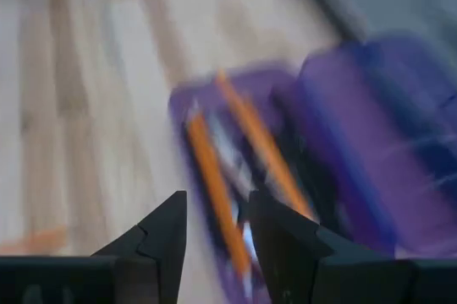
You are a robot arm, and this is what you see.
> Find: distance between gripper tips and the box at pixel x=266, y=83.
22.0 centimeters
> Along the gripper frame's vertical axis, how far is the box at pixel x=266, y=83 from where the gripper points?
2.2 centimeters up
